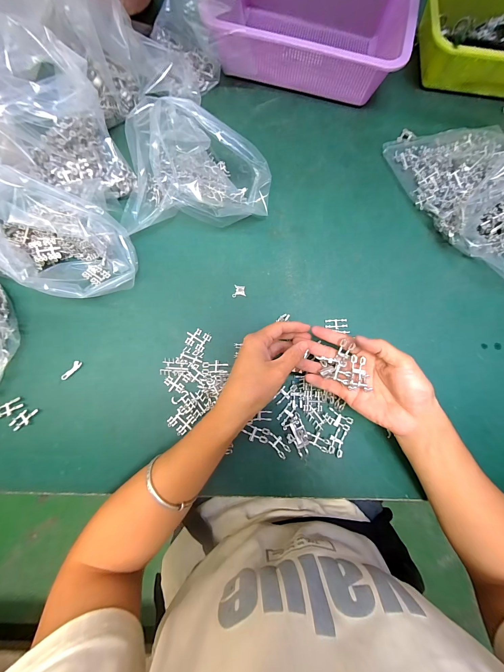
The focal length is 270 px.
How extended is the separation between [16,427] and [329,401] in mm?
373

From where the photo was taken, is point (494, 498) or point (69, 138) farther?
point (69, 138)

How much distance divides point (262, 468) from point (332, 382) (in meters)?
0.131

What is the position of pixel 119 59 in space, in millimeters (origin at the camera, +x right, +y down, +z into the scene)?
(-173, -362, 348)

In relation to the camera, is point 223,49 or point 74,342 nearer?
point 74,342

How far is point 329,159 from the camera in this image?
423mm

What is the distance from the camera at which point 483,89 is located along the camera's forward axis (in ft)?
1.494

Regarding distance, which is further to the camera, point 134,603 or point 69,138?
point 69,138

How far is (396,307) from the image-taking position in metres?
0.379

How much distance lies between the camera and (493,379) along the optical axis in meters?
0.359

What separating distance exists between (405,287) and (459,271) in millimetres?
90

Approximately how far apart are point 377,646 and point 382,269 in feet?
1.262

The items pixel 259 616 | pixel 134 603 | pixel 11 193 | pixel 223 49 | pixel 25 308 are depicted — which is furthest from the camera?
pixel 223 49

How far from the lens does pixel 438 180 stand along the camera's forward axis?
398 millimetres

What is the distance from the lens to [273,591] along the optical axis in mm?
204

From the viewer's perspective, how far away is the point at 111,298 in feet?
1.165

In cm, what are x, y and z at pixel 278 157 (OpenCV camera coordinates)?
(4.1, -28.0, 41.8)

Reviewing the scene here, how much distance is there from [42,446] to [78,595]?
0.513 feet

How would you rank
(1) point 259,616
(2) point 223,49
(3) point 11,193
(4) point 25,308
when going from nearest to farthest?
(1) point 259,616, (3) point 11,193, (4) point 25,308, (2) point 223,49

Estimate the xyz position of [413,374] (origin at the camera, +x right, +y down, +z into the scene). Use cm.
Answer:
(15.9, 3.8, 26.1)

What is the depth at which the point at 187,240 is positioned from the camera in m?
0.381

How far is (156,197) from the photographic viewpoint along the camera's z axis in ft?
1.205

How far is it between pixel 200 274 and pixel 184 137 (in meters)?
0.162
